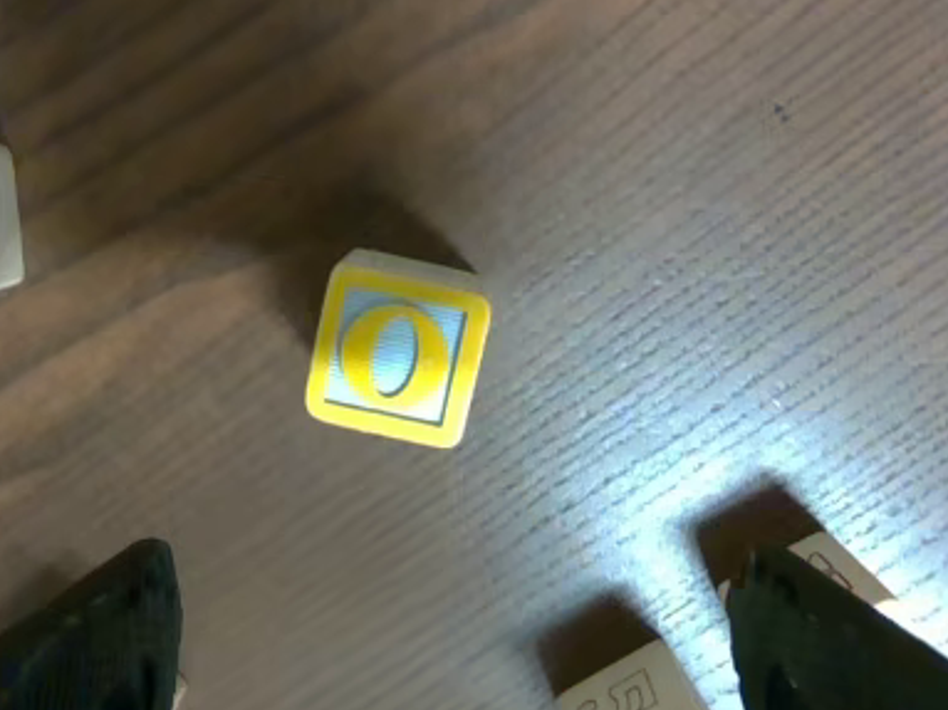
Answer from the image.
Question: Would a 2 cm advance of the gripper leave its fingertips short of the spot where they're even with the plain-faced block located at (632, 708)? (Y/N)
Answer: Y.

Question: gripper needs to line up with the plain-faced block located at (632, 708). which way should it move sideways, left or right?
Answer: Right.

